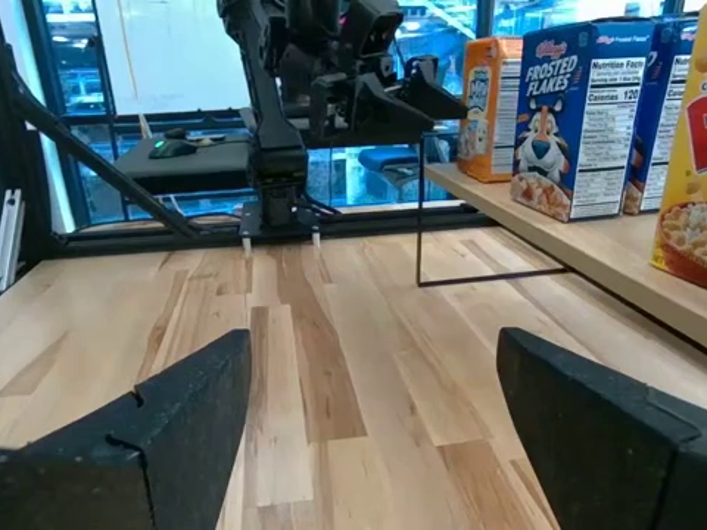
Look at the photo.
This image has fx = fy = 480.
How far is the spot at pixel <240, 195> from the spot at pixel <430, 311>?
A: 15 cm
B: 32 cm
C: 70 cm
D: 151 cm
Answer: C
How far is the spot at pixel <538, 465> from the spot at pixel <494, 284>?
A: 205 cm
B: 52 cm
C: 130 cm
D: 82 cm
Answer: B
How far is the spot at pixel <292, 270> from the spot at pixel <603, 457>?
A: 122 cm
B: 59 cm
Answer: B
Compute the depth of the spot at pixel <366, 299> in camera coordinates.
A: 56 cm
B: 105 cm
Answer: A
Between the spot at pixel <603, 457> and the spot at pixel <494, 284>, which is nearer the lens?
A: the spot at pixel <494, 284>
B: the spot at pixel <603, 457>
Answer: B
Does the camera see the spot at pixel <292, 270> at a greater distance than the spot at pixel <240, 195>?
A: Yes
B: No
Answer: B
Estimate the distance from the camera to the spot at pixel <538, 465>.
A: 4 cm
B: 9 cm
C: 3 cm
D: 6 cm
Answer: B
Estimate how far from the lens the spot at pixel <430, 311> is.
A: 333 cm
B: 98 cm
C: 180 cm
D: 53 cm
Answer: D
